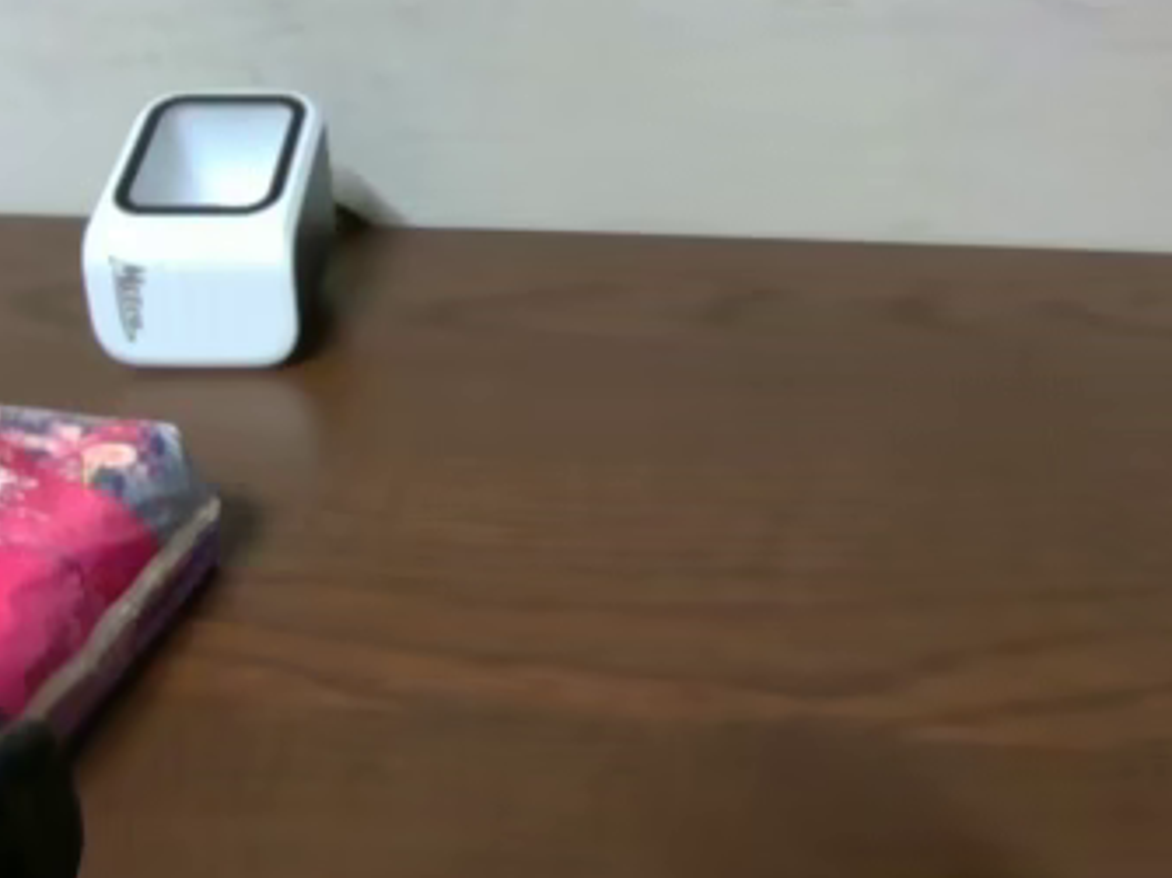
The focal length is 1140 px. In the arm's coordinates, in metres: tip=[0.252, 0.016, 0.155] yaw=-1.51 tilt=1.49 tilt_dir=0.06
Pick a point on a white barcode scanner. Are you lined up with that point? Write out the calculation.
White barcode scanner: at (215, 208)
Spot straight below the gripper: below the picture
Offset right in the picture ≈ -0.175 m
Offset up in the picture ≈ 0.379 m
Picture right, in the arm's axes = (cos(yaw), sin(yaw)) = (cos(-1.51), sin(-1.51)) = (0.061, -0.998)
Picture up, in the arm's axes = (-sin(yaw), cos(yaw)) = (0.998, 0.061)
Move = offset right × picture right + offset up × picture up = -0.175 × (0.061, -0.998) + 0.379 × (0.998, 0.061) = (0.368, 0.198) m
Goal = tip + move = (0.252, 0.016) + (0.368, 0.198) = (0.620, 0.214) m
Length of the move = √(0.368² + 0.198²) = 0.418 m
Lined up (within 0.02 m)? 0.418 ≥ 0.02, so no
